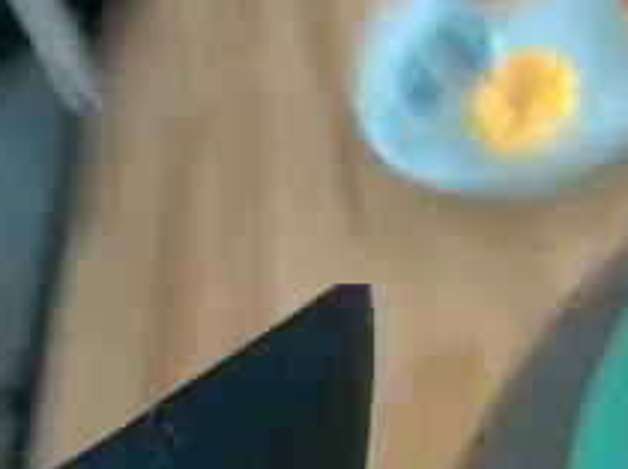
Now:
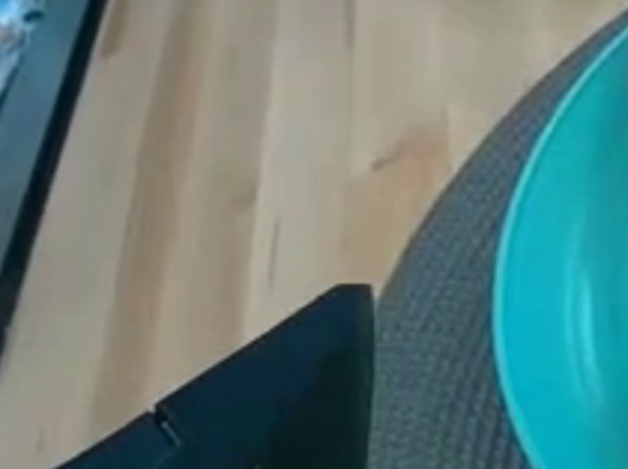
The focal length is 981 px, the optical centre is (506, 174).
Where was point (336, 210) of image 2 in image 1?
hidden
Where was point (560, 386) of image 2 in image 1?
out of view
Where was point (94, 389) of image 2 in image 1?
out of view
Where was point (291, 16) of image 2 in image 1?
[287, 199]
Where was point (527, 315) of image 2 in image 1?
out of view
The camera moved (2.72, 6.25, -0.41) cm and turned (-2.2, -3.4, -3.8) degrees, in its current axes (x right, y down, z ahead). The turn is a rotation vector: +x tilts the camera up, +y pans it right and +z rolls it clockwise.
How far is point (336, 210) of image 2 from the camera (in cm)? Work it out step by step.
Match in image 1: hidden, so can't triangulate
Depth by eye ≈ 35.7 cm
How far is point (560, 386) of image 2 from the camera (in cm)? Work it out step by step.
Match in image 1: out of view, so can't triangulate
Depth by eye ≈ 24.1 cm
